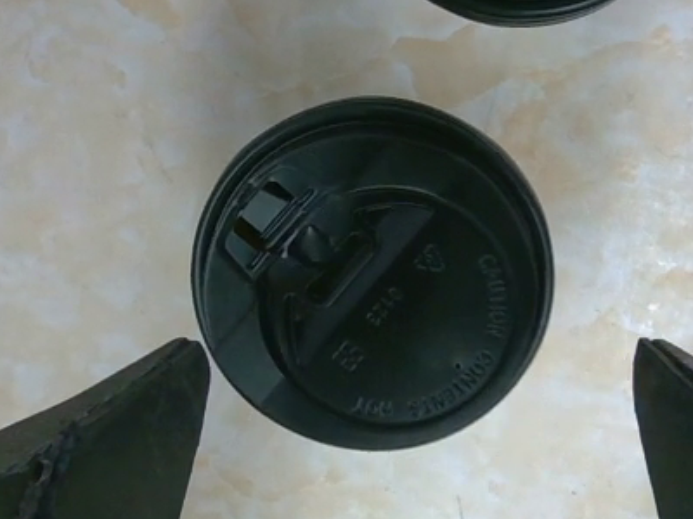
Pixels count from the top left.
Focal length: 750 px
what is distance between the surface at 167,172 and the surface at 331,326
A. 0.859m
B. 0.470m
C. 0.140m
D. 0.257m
C
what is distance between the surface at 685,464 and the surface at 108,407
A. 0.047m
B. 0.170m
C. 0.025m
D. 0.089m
D
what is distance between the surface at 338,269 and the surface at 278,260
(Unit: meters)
0.014m
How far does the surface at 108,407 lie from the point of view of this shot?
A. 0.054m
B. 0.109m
B
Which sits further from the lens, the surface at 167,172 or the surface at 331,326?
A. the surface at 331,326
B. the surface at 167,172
B
